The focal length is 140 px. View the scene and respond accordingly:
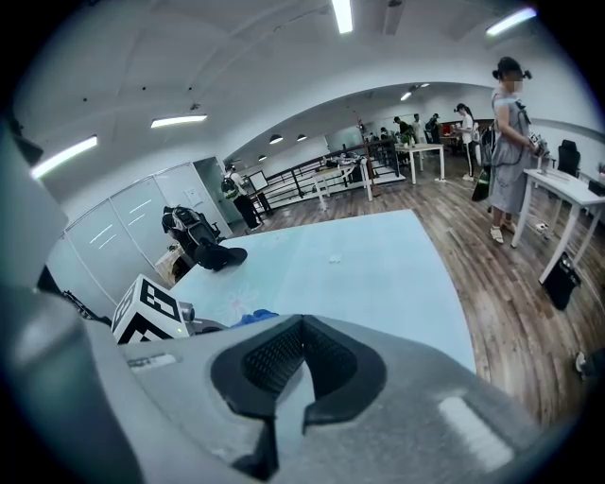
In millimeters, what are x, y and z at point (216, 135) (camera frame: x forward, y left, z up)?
(3073, 2529, 3057)

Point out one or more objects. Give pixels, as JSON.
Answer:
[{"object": "cloth", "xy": [252, 319]}]

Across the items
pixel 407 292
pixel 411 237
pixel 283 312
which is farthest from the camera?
pixel 411 237

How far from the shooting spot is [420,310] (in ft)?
0.671

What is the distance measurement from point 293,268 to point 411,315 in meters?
0.333

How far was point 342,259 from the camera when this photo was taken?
0.401 m

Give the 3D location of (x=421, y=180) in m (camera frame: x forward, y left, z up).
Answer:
(2.440, -2.502, 1.376)

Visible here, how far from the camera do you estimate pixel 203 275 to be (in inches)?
24.53

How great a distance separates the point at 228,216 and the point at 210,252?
457.8 centimetres

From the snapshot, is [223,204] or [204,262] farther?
[223,204]

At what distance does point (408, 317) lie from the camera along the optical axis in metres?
0.206

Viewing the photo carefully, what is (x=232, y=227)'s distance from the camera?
4.318 m

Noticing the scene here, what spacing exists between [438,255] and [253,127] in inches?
165.80

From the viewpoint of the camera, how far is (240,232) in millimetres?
3639

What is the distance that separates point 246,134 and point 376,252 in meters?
4.226

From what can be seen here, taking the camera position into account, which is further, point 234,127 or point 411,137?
point 234,127

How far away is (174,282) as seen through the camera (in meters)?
2.011

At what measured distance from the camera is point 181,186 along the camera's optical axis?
8.442 ft
